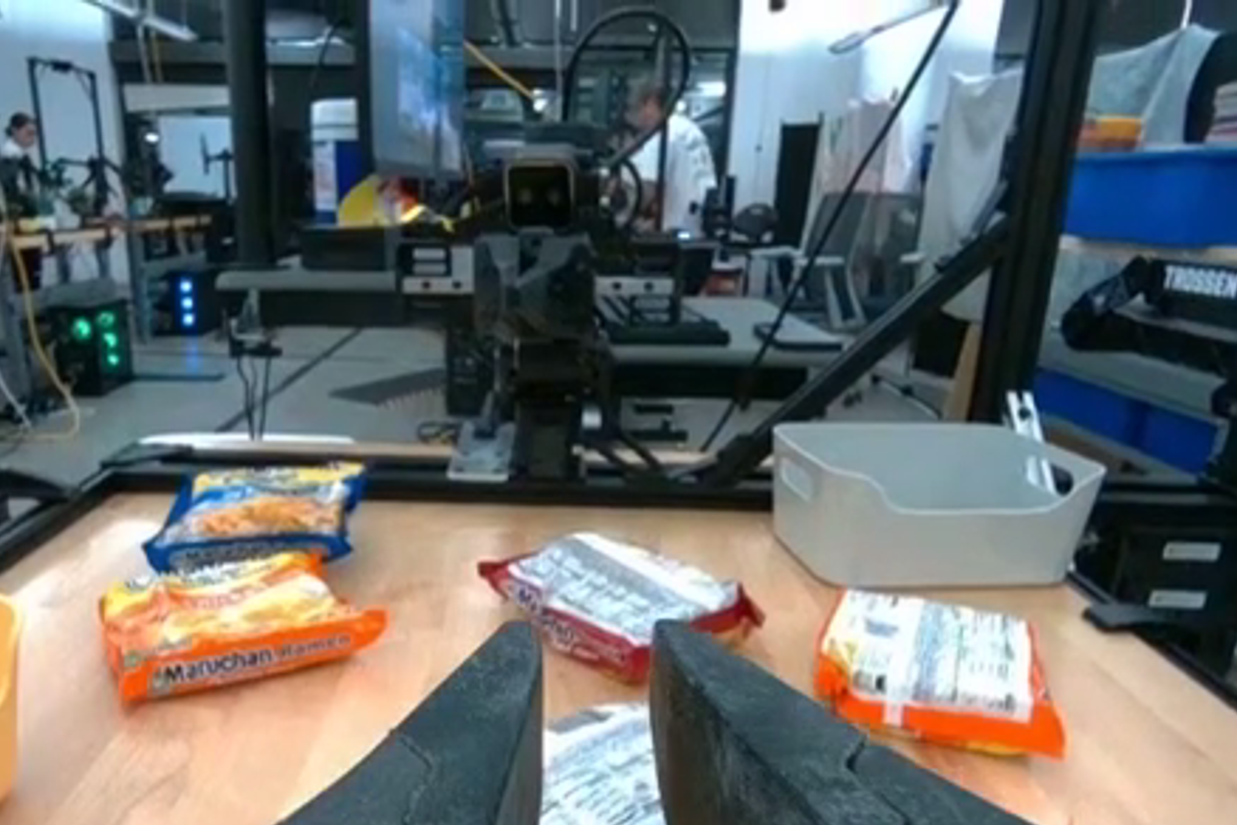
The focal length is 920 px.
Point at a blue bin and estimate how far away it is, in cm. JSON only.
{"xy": [1190, 196], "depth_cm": 210.6}
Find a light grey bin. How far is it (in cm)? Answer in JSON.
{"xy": [970, 526], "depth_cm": 60.2}
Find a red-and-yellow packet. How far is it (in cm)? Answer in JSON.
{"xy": [216, 625], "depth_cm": 47.2}
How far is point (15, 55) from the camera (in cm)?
409.8
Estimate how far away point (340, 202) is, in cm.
121.6
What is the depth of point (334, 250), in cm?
108.3
